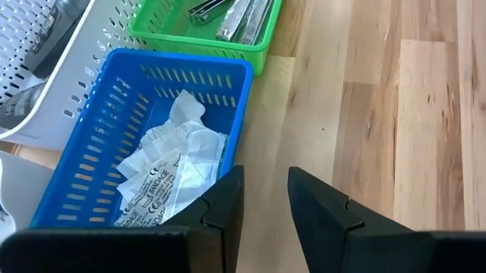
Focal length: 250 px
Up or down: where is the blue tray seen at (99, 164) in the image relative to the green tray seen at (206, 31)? down
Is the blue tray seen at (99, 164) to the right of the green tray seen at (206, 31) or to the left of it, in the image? left
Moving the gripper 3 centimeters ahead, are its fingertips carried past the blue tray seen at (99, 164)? No.
